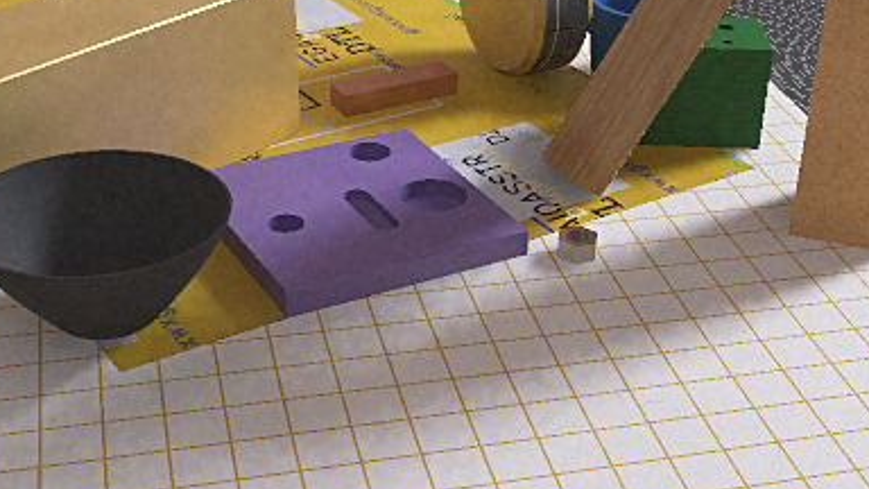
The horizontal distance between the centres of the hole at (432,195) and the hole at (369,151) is 5.0 cm.
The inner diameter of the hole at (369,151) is 2.0 cm.
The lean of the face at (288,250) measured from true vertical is 90°.
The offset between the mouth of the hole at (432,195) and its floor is 0.8 cm.
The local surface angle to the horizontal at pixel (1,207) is 61°.
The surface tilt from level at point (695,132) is 90°.
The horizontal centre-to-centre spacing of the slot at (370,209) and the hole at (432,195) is 3.0 cm.
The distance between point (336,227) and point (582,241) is 10.4 cm.
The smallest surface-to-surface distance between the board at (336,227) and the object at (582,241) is 1.2 cm.
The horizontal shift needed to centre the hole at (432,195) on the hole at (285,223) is 6.6 cm.
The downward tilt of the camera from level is 30°.
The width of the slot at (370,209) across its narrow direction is 1.2 cm.
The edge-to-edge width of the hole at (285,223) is 1.6 cm.
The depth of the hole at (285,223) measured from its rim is 0.7 cm.
